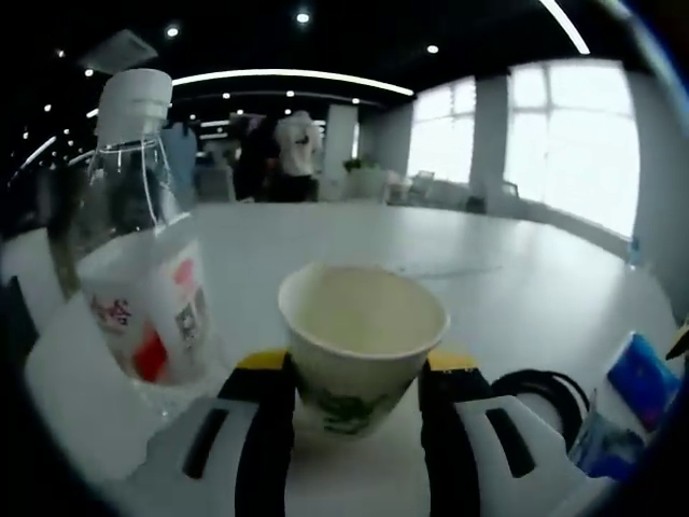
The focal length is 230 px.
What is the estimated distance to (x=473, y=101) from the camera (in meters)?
2.397

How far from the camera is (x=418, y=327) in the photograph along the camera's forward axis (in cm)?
10.3

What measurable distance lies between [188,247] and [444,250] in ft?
1.455

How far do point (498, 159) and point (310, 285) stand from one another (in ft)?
9.813

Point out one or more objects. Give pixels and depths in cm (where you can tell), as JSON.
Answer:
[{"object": "cable", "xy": [544, 388]}, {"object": "white paper cup", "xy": [361, 339], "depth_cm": 12.0}, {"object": "clear water bottle", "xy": [140, 259]}]

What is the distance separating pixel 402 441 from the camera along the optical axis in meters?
0.097

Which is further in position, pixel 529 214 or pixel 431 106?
pixel 431 106

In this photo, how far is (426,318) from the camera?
0.100m

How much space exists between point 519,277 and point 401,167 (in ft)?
14.548

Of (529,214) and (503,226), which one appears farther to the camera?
(529,214)

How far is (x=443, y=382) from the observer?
0.244ft

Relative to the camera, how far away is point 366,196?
2080mm

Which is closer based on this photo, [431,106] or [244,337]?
[244,337]

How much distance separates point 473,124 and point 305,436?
352.9 centimetres

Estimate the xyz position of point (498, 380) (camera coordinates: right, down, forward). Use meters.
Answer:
(0.109, 0.096, 0.125)

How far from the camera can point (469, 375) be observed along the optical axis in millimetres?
76

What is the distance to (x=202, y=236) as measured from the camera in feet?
1.302

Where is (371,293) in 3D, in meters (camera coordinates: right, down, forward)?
(0.010, 0.022, 0.120)
